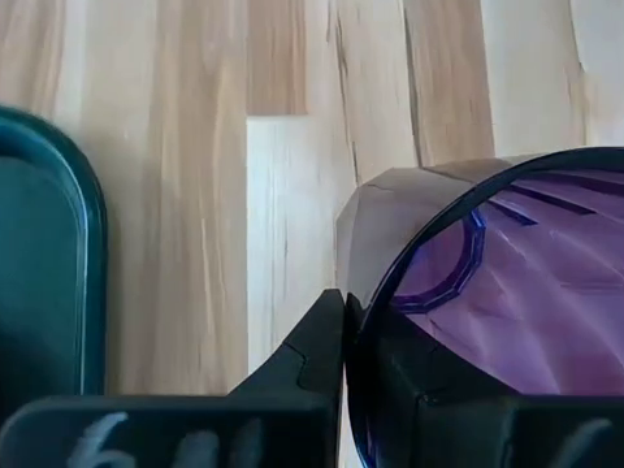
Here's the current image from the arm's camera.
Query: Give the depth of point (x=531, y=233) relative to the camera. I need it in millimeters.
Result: 131 mm
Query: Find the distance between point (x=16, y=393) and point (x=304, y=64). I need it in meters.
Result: 0.219 m
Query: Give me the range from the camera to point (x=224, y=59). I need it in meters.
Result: 0.229 m
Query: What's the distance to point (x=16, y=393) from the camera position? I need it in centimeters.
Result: 19.8 cm
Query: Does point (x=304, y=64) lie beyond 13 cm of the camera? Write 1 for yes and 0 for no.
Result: 1
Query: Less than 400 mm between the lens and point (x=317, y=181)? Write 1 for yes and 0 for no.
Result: 1
